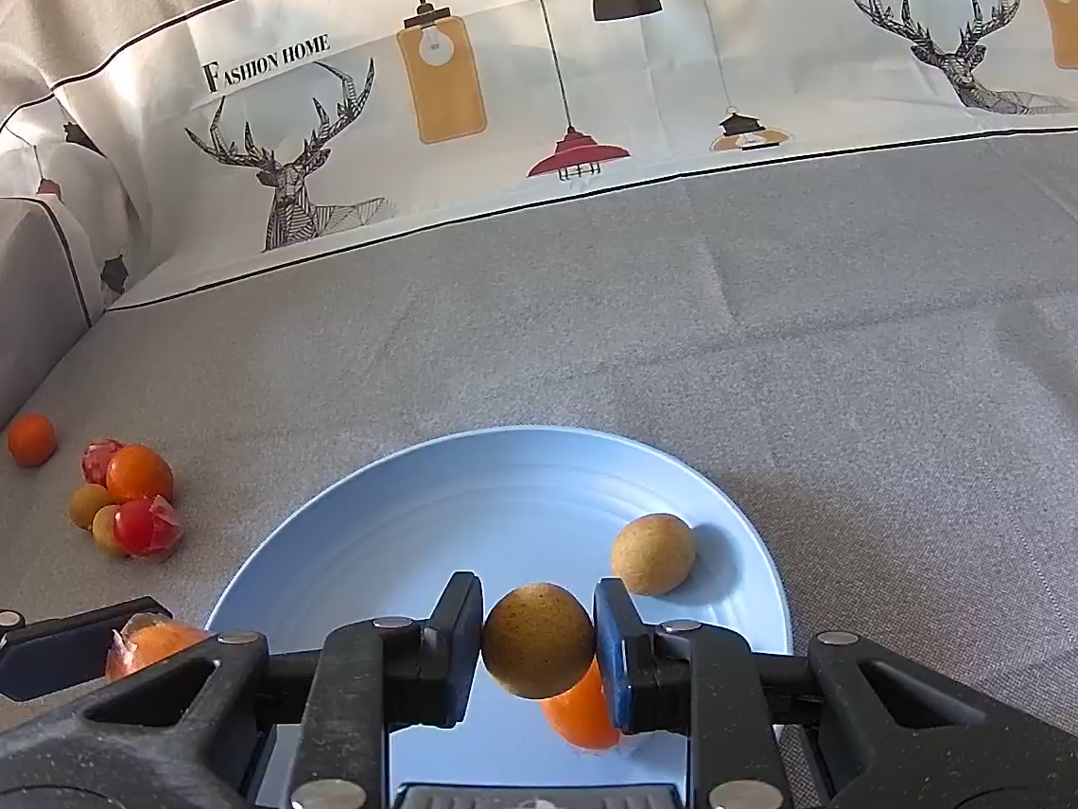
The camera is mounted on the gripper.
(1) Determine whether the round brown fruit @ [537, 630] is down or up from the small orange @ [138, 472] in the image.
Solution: Down
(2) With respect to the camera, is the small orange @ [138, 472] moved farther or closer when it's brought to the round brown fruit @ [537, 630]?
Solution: Closer
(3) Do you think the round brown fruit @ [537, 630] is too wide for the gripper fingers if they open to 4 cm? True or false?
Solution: False
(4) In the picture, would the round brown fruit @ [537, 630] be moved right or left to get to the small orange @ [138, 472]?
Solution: Left
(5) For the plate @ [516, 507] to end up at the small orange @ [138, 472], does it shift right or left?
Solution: Left
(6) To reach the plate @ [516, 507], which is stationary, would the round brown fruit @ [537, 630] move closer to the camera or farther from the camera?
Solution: Farther
